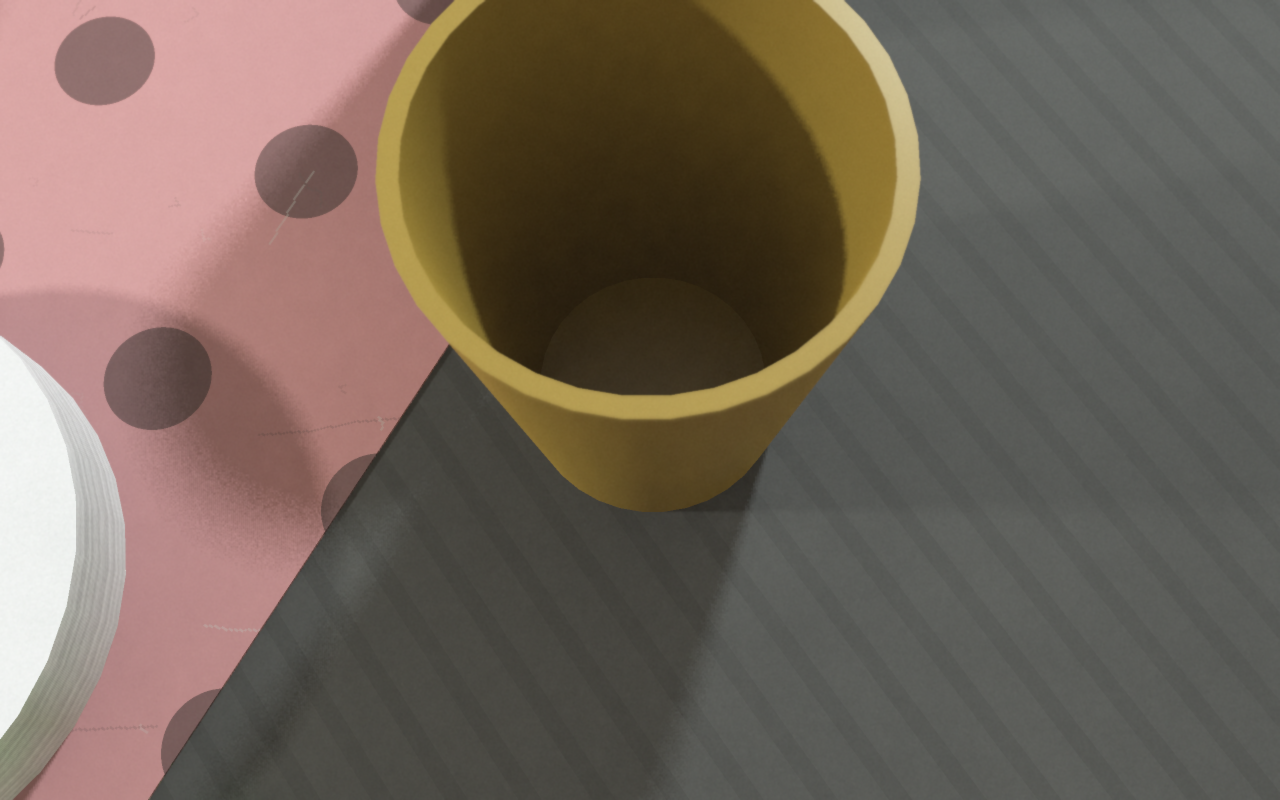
### Straight-line distance, the cup near <648, 220> to point <218, 405>? Measure in cm. Leave out the unit.
9.3

### How much distance separates the camera from point <669, 321>? Measure in cm. Leave out the unit.
28.1

### From the camera's point of view, is the cup near <648, 220> more than 14 centimeters away?
yes

### Give the depth of point <218, 405> relative to the camera. Measure in cm. Leave out the unit.
28.1

